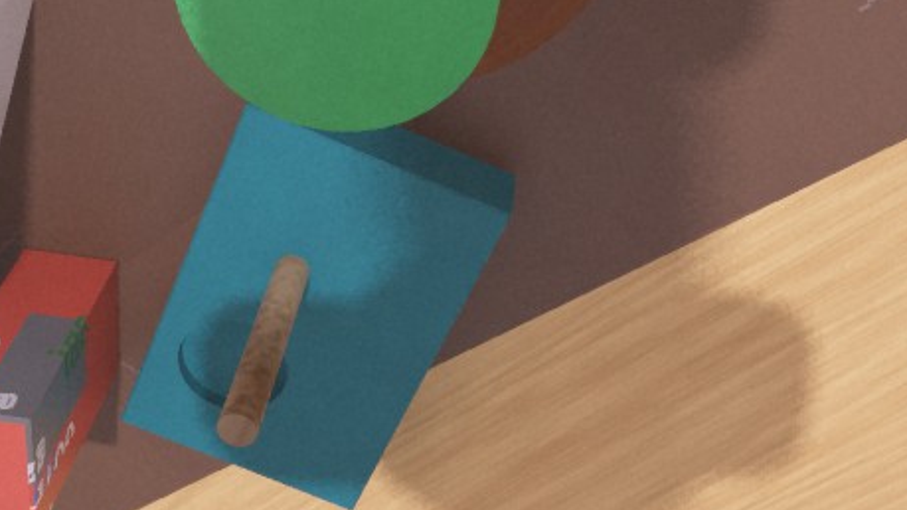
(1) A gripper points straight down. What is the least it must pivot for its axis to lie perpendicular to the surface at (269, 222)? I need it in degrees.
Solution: 0
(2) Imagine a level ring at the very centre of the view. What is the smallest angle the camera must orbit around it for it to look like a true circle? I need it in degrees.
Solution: 33
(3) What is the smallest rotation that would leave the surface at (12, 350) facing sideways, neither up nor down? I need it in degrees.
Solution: 0
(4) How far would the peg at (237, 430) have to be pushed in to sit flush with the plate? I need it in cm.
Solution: 5
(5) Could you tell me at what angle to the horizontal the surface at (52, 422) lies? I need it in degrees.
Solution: 90
